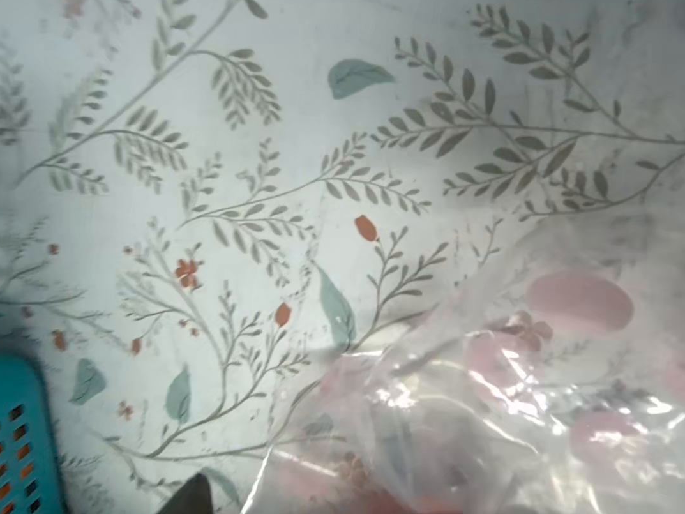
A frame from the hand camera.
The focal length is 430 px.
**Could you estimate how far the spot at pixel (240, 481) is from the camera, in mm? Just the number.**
206

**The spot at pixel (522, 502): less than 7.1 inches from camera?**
yes

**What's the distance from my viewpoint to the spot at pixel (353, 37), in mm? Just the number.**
143

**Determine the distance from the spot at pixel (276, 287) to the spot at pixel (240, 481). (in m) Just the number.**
0.09

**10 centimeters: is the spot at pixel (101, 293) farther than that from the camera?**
yes

